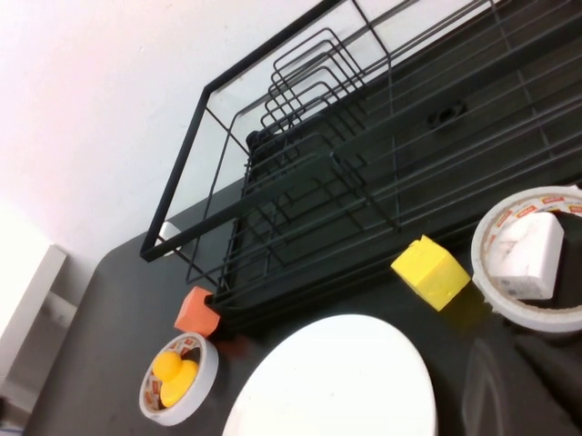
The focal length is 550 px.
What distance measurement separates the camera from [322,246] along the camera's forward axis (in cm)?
53.6

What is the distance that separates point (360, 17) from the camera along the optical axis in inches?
25.35

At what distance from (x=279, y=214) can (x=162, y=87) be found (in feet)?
0.906

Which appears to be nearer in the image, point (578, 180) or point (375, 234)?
point (578, 180)

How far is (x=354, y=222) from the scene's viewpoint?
20.04 inches

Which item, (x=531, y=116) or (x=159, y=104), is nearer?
(x=531, y=116)

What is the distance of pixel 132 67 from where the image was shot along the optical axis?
73.6 centimetres

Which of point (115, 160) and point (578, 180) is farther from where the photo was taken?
point (115, 160)

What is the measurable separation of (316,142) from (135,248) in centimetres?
38.1

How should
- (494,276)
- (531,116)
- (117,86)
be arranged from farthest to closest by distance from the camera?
(117,86) → (531,116) → (494,276)

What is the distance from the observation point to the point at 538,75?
49.3 centimetres

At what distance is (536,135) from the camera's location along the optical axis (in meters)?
0.453

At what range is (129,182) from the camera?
0.872 m

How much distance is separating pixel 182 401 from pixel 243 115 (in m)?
0.399

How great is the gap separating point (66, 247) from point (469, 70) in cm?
74.3

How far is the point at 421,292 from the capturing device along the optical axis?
0.403m

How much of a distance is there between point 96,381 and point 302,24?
500mm

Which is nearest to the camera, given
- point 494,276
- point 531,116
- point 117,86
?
point 494,276

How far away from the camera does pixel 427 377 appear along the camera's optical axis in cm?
36.4

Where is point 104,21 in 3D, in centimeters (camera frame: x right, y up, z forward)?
(-23.0, 26.0, 69.3)

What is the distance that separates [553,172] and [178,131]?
53.4 cm

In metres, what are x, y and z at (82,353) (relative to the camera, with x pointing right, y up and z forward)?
(-0.283, -0.170, 0.761)

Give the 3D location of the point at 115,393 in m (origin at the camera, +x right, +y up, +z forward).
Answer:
(-0.199, -0.189, 0.642)
